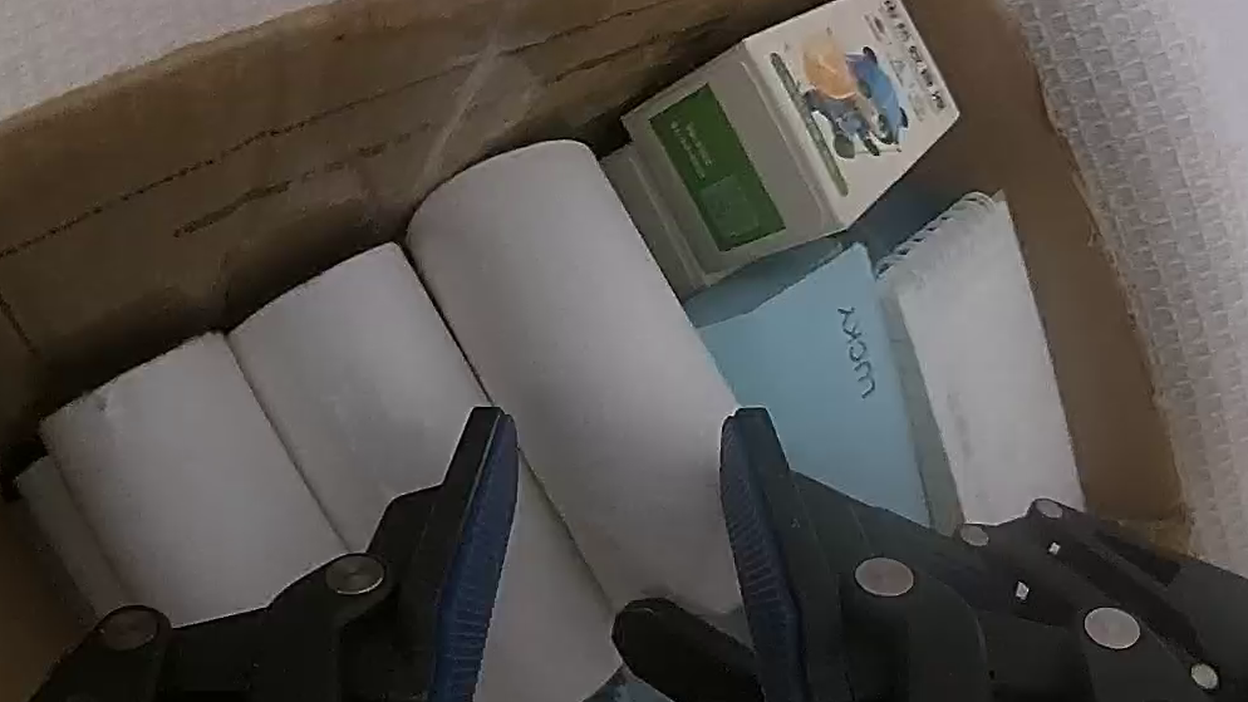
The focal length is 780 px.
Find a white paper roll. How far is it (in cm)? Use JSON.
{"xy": [614, 420], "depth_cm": 14.9}
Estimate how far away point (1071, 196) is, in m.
0.217
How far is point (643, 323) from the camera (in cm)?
15.7
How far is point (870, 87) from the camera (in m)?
0.188
